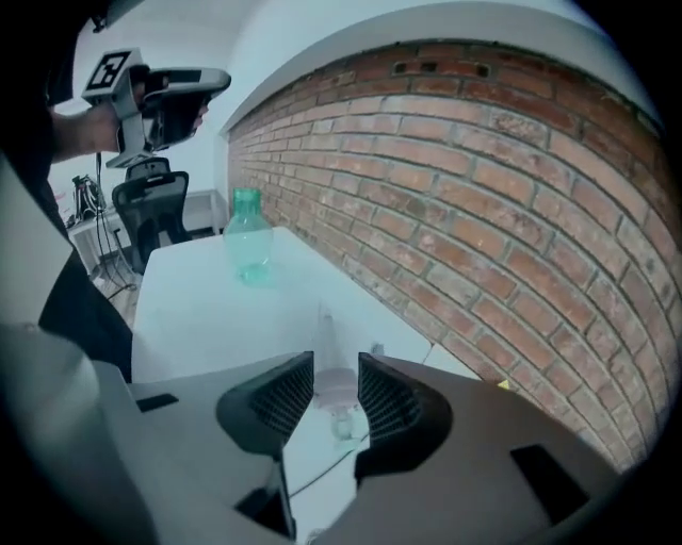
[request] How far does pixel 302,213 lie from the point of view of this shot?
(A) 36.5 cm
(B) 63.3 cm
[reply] (B)
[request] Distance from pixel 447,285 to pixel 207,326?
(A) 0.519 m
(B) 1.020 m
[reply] (A)
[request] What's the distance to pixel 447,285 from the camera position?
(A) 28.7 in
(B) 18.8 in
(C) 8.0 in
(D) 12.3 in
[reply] (D)
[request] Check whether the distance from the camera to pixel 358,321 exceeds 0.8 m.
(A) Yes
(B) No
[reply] (B)
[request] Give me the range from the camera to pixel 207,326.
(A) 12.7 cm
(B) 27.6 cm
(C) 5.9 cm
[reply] (B)
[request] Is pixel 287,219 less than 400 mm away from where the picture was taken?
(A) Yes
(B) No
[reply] (B)
